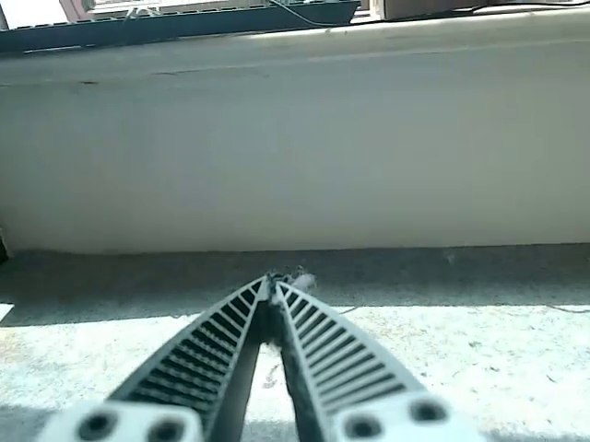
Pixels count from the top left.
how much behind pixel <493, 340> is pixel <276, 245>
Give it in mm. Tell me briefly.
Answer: Just about 175 millimeters.
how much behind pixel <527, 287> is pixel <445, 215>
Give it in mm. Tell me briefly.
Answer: Just about 70 millimeters.
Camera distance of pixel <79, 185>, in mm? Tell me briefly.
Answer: 543 millimeters, roughly.
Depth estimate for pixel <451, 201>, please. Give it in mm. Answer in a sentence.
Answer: It's 506 millimeters away.
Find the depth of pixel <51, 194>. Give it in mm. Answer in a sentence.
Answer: The depth is 554 millimeters.
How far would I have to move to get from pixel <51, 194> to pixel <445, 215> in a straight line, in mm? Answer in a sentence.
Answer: It's about 513 millimeters.
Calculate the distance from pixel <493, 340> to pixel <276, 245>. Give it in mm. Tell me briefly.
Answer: 281 millimeters
